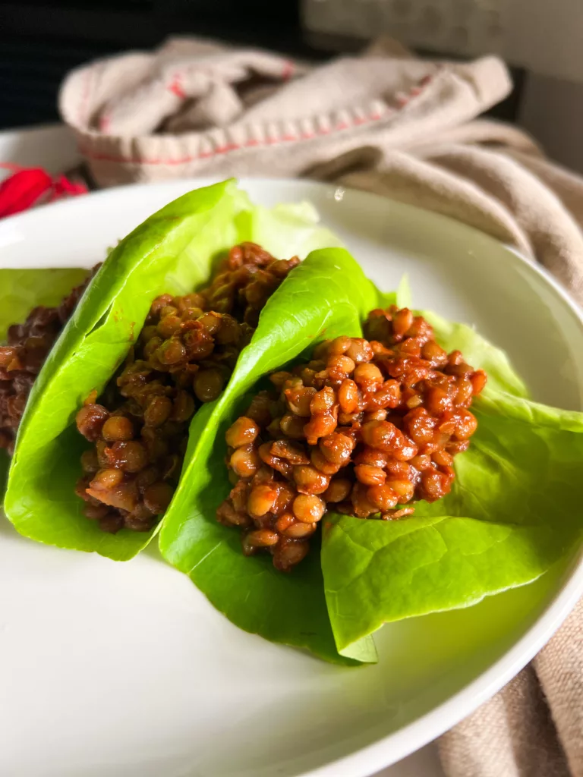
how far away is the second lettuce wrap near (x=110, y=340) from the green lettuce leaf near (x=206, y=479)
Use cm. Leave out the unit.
4.2
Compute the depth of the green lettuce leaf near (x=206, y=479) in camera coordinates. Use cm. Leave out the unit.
25.7
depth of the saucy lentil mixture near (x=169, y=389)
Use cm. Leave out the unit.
25.9
